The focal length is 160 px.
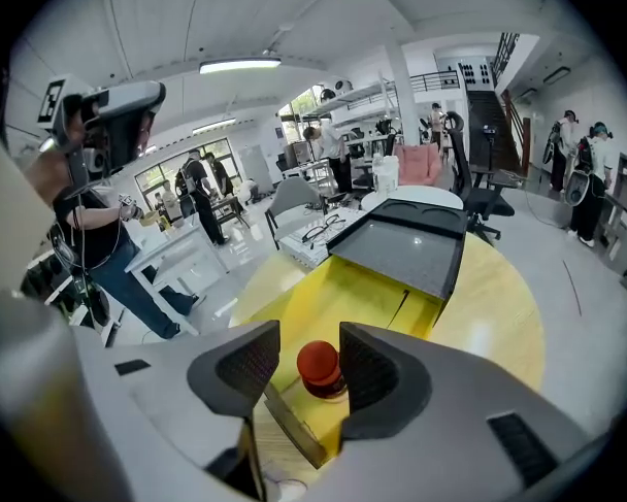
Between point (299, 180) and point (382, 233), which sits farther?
point (299, 180)

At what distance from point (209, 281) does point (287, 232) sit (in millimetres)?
1383

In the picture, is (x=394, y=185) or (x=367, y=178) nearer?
(x=394, y=185)

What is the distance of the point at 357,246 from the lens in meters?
0.28

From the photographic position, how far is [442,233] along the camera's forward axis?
238 millimetres

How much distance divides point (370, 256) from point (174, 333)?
1945mm

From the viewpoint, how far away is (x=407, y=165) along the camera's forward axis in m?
1.91

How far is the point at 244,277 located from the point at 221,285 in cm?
32.8

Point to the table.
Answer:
(514,307)

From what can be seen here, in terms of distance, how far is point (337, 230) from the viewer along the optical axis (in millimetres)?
403

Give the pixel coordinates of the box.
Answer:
(355, 287)

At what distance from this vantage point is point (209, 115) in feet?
8.78

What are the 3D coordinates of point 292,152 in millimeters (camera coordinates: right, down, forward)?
(-403, -1928, 2720)

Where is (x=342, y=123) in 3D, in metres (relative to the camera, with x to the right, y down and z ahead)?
(0.577, -2.437, 2.463)

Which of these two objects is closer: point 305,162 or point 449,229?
point 449,229

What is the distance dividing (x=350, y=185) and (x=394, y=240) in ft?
9.10

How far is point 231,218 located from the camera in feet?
9.24

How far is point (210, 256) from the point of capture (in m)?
1.03

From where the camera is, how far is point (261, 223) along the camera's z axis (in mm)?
3239
